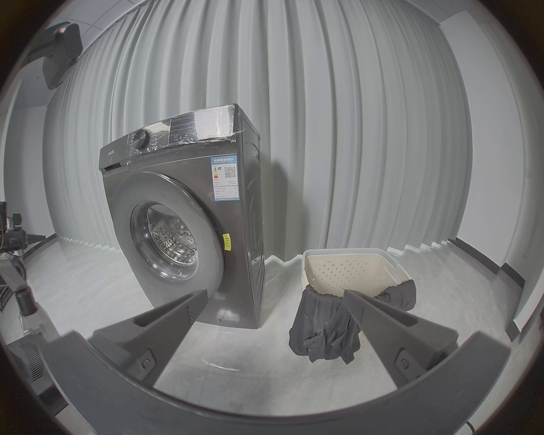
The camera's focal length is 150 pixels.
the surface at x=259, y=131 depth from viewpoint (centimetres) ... 76.5
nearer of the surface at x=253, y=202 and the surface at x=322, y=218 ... surface at x=253, y=202
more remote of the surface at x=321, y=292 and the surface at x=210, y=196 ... surface at x=321, y=292
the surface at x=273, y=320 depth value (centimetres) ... 61.8
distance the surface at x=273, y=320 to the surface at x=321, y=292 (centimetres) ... 26.9
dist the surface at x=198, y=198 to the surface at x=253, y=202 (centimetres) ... 19.9
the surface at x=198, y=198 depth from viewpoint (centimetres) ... 36.3
